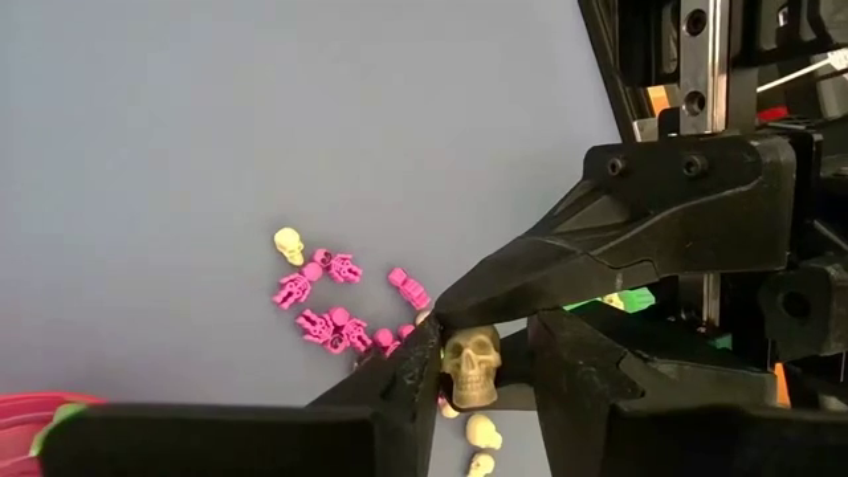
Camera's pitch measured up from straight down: 36°
